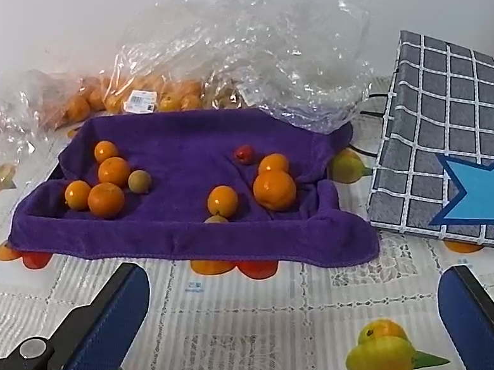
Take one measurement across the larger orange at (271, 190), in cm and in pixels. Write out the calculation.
Actual size ≈ 4.4 cm
Endpoints: (253, 190), (296, 190)
Size in the image = 296 - 253 = 43 px
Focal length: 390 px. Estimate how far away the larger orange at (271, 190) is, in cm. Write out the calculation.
Depth = focal length * actual size / size in the image = 390 * 4.4 / 43 = 39.9 cm
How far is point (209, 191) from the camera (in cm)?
42.9
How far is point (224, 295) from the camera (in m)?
0.327
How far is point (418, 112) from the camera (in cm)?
46.5
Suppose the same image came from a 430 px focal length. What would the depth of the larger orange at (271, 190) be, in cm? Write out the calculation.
Depth = focal length * actual size / size in the image = 430 * 4.4 / 43 = 44.0 cm
